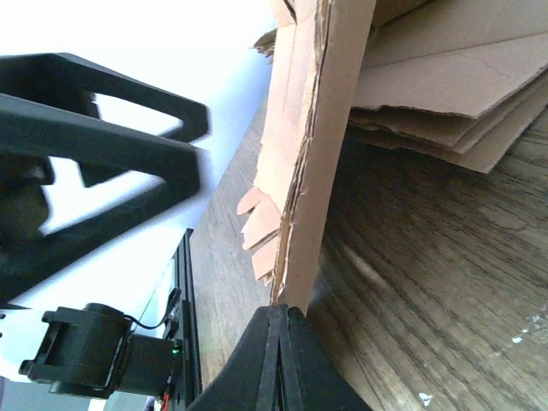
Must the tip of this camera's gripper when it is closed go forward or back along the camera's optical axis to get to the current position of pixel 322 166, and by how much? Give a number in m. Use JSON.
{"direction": "forward", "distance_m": 0.027}

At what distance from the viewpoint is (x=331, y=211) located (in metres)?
0.263

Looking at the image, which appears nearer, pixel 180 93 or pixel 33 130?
pixel 33 130

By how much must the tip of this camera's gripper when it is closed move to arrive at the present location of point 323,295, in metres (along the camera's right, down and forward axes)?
(0.034, 0.028, 0.137)

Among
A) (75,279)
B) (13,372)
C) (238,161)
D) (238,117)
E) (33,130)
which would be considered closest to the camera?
(33,130)

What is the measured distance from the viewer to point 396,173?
0.708ft

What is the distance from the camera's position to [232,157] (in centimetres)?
63.6

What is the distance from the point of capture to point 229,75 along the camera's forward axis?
0.571 m

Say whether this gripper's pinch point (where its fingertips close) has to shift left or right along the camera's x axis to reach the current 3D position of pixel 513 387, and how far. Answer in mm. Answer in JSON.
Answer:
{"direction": "right", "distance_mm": 86}

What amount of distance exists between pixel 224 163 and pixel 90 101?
47.7 cm

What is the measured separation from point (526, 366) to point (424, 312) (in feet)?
0.151

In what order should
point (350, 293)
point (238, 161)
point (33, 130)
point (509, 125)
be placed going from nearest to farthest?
1. point (33, 130)
2. point (509, 125)
3. point (350, 293)
4. point (238, 161)

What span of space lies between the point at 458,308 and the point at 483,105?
0.291ft

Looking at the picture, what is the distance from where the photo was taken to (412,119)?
17.5 centimetres

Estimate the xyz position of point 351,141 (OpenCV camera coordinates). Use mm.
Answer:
(65, -53, 276)

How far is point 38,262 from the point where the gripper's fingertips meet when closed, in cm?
7.3

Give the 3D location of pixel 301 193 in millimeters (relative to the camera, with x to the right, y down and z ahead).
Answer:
(11, -4, 121)

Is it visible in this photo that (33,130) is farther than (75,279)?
No

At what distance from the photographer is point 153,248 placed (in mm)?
679

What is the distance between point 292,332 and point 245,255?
0.299m

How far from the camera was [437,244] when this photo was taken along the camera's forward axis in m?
0.170

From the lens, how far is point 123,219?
10.4 cm

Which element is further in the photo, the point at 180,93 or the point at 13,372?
the point at 180,93

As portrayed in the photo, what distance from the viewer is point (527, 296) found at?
0.419 feet

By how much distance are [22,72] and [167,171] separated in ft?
0.337

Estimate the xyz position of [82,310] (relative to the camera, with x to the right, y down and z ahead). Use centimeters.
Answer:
(-20.3, 11.2, 35.5)

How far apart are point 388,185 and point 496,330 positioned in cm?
10.8
